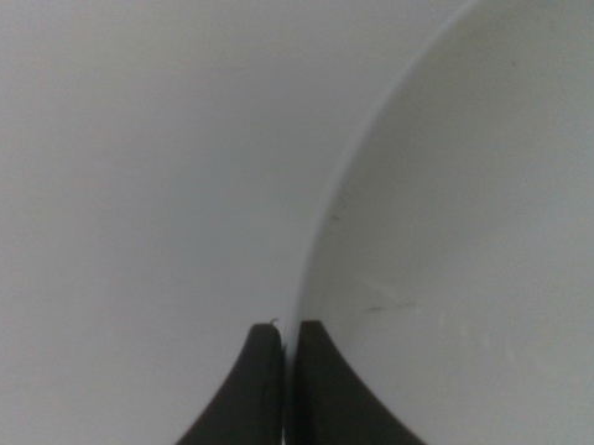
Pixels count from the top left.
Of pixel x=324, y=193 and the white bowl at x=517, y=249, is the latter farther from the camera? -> No.
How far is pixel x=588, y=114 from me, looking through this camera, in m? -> About 0.147 m.
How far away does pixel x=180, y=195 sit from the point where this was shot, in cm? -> About 24.6 cm.
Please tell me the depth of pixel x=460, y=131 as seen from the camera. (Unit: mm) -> About 143 mm.
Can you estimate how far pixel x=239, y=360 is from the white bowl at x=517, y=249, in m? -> About 0.087 m.
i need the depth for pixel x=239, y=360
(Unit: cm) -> About 9.8 cm.
